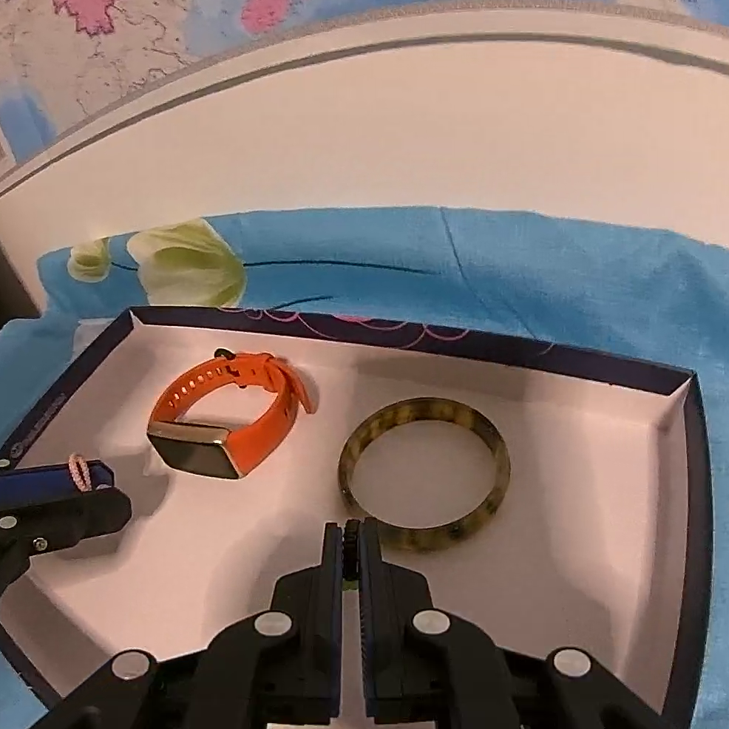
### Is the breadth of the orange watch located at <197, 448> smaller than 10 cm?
yes

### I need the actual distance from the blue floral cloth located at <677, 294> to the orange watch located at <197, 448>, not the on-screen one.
The vector from the blue floral cloth located at <677, 294> to the orange watch located at <197, 448> has a length of 22.7 cm.

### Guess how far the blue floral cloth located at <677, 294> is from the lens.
Looking through the camera, the blue floral cloth located at <677, 294> is about 16.6 cm away.

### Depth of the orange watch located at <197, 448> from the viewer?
The orange watch located at <197, 448> appears at a camera distance of 17.1 cm.

